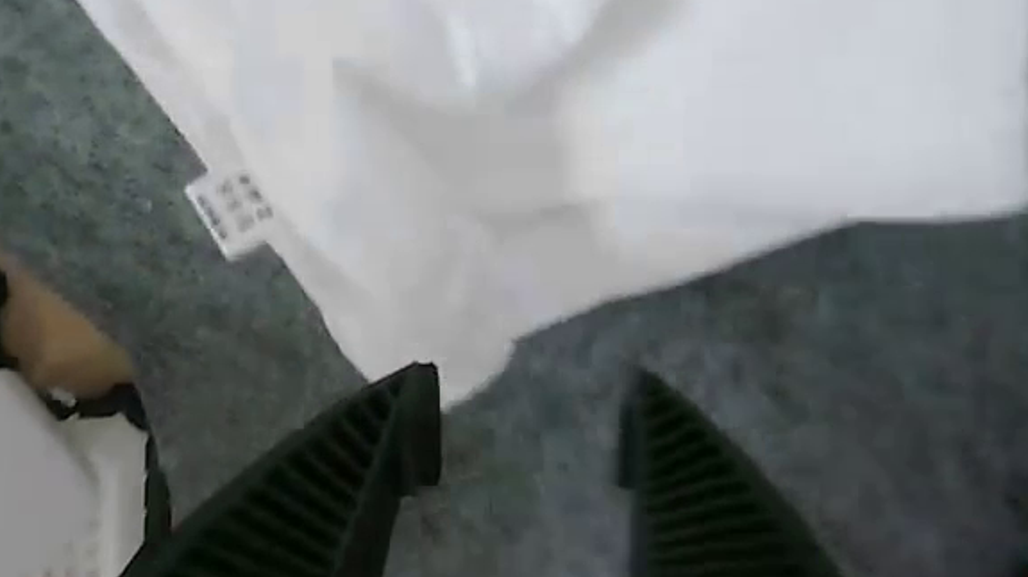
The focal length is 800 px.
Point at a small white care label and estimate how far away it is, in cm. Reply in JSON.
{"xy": [231, 204], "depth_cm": 16.9}
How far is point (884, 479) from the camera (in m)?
0.167
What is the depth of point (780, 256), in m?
0.146
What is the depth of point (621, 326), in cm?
16.1
